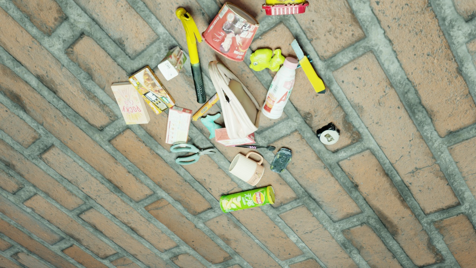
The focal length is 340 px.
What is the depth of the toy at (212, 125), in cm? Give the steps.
Edges: (201, 117), (212, 138)
True size ≈ 8.2 cm
Apparent size = √((212 − 201)² + (138 − 117)²) = 24 px
Distance from the camera = focal length × true size / apparent size = 340 × 8.2 / 24 = 116.2 cm
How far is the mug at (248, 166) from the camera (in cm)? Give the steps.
Edges: (234, 157), (262, 175)
True size ≈ 12.3 cm
Apparent size = √((262 − 234)² + (175 − 157)²) = 33 px
Distance from the camera = focal length × true size / apparent size = 340 × 12.3 / 33 = 126.7 cm
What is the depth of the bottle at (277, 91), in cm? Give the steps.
Edges: (293, 57), (268, 117)
True size ≈ 19.9 cm
Apparent size = √((293 − 268)² + (117 − 57)²) = 65 px
Distance from the camera = focal length × true size / apparent size = 340 × 19.9 / 65 = 104.1 cm
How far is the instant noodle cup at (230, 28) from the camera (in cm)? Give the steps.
Edges: (245, 11), (218, 53)
True size ≈ 13.5 cm
Apparent size = √((245 − 218)² + (53 − 11)²) = 50 px
Distance from the camera = focal length × true size / apparent size = 340 × 13.5 / 50 = 91.8 cm
